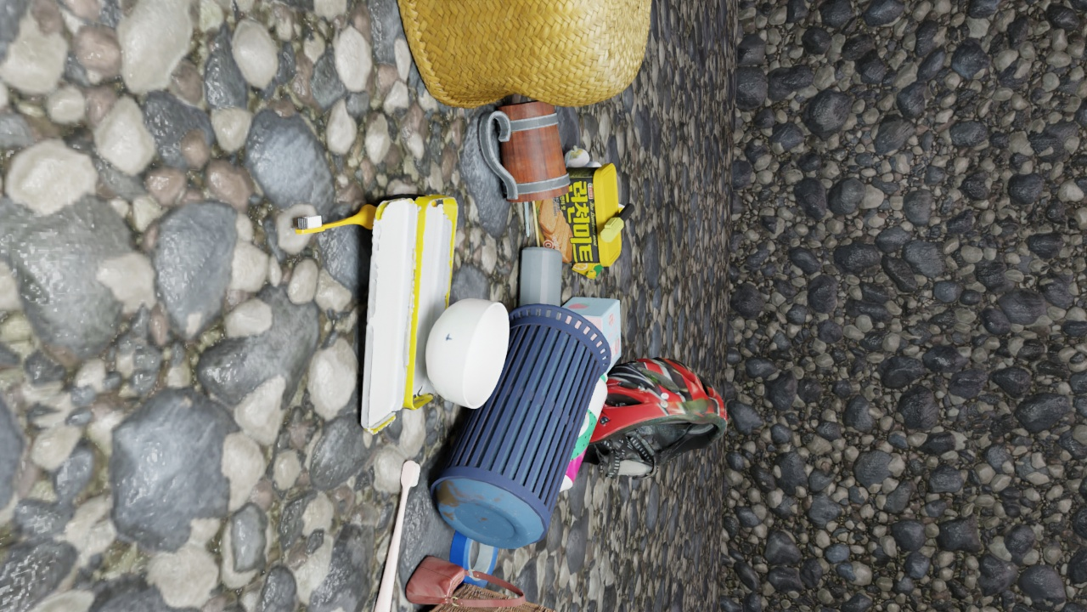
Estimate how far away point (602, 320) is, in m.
1.120
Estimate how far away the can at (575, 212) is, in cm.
106.0
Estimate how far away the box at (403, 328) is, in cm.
71.2
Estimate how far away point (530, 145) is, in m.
0.883
